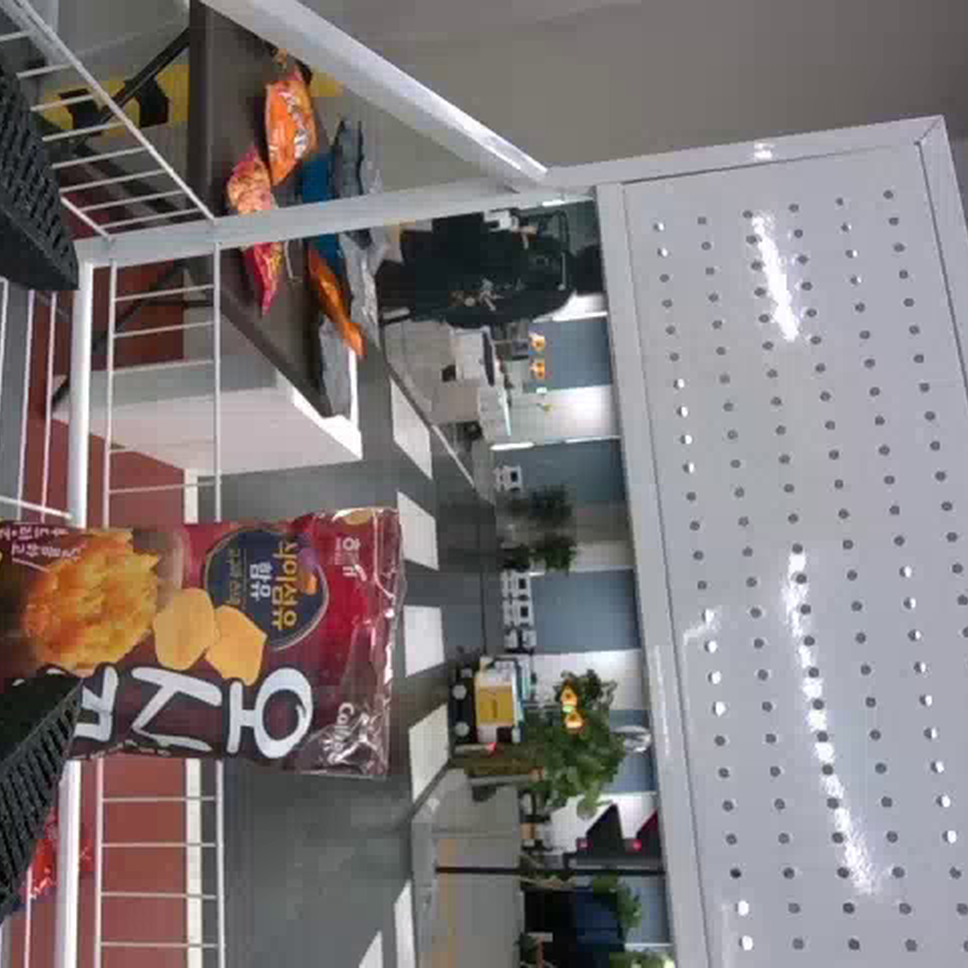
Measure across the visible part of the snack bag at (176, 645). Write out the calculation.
True size ≈ 11.8 cm
Endpoints: (169, 755), (184, 527)
Size in pixels = √((184 − 169)² + (755 − 527)²) = 228 px
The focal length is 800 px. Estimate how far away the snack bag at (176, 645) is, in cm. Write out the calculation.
Depth = focal length × true size ÷ size in pixels = 800 × 11.8 ÷ 228 = 41.4 cm
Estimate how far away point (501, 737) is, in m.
6.74
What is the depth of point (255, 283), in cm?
130.8
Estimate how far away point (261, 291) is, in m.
1.32
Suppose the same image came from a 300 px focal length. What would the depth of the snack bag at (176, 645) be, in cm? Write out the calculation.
Depth = focal length × true size ÷ size in pixels = 300 × 11.8 ÷ 228 = 15.5 cm
